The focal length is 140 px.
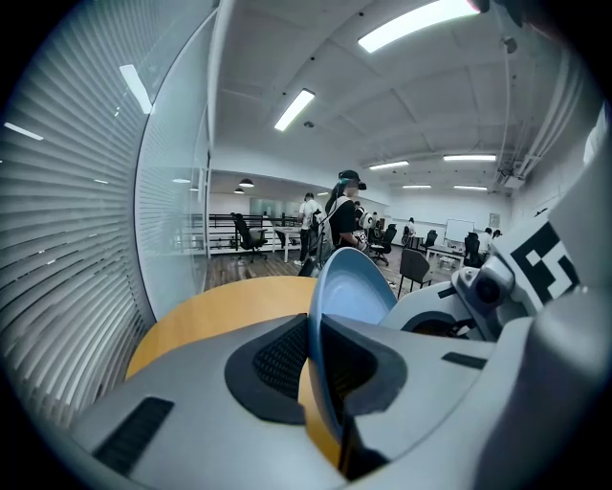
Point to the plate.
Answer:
(349, 287)

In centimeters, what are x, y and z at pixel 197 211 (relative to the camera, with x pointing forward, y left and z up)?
(162.5, 145.1, 42.0)

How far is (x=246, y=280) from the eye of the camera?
761mm

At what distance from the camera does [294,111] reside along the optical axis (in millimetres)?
1818

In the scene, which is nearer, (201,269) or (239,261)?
(201,269)

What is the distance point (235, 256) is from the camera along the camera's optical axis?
10.874ft

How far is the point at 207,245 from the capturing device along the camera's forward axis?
114.89 inches

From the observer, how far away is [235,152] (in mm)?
2969

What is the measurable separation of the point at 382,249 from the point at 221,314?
3974mm

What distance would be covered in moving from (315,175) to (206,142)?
3193 millimetres

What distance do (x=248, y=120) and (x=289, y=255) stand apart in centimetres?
363.6

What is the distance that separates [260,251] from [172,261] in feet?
10.506

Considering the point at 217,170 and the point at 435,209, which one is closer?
the point at 217,170

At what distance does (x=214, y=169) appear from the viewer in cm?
279.9

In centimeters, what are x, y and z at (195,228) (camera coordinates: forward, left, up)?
(153.9, 139.1, 19.3)

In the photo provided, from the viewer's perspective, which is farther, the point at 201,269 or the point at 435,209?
the point at 435,209

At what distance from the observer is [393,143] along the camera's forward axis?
3368mm

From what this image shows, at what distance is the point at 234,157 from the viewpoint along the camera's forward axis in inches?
117.54
